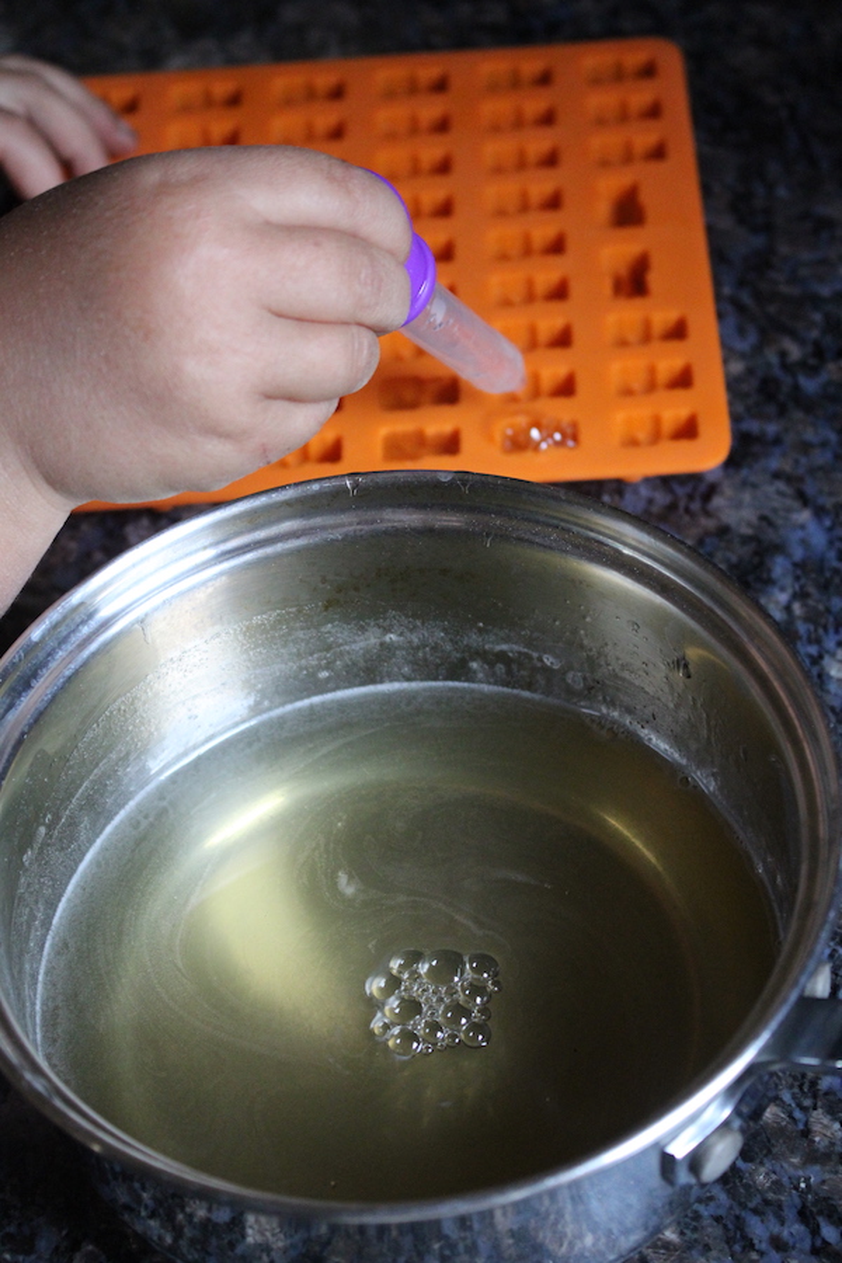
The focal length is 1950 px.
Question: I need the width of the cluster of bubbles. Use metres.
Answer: I'd put it at 0.026 metres.

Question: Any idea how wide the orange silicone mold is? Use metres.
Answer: 0.188 metres, roughly.

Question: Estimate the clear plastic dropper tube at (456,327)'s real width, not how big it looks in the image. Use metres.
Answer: 0.014 metres or so.

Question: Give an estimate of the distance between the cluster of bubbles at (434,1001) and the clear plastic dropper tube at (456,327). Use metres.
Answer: Estimated: 0.150 metres.

